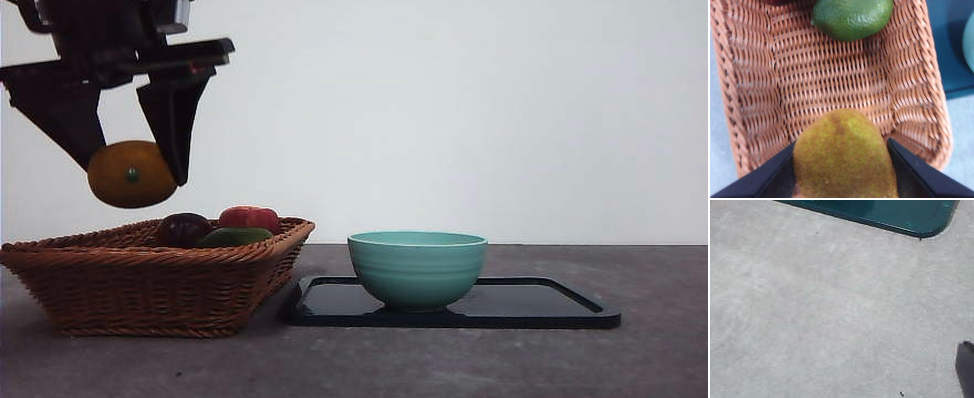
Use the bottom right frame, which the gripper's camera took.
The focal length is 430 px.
Estimate the true distance between the desk at (818, 313) and the spot at (899, 200). (in cm)
Answer: Approximately 14.7 centimeters
What is the depth value of the spot at (827, 307)? (in cm)
Answer: Approximately 40.8 centimeters
What is the depth value of the desk at (818, 313)? (in cm)
Answer: Approximately 40.7 centimeters
Is the spot at (729, 387) in excess of 20 centimeters from the lens? True or false?
Answer: True
I'd like the distance from the camera to the spot at (736, 372). (in cm)
Answer: Approximately 39.1 centimeters
